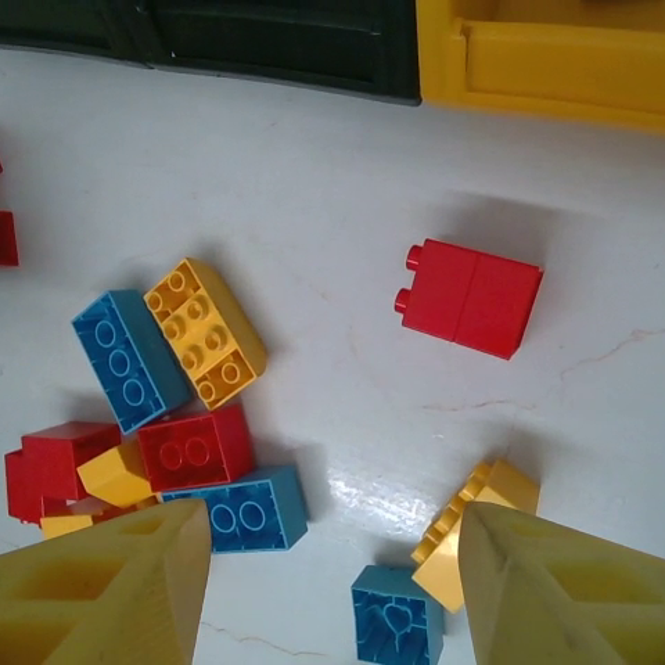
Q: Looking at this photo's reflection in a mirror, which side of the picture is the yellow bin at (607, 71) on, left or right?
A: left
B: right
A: A
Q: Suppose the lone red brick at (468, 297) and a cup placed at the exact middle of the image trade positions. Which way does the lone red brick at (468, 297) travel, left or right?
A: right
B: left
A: B
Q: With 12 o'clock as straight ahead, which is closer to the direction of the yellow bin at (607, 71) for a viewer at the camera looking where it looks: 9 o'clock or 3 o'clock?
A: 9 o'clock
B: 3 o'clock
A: B
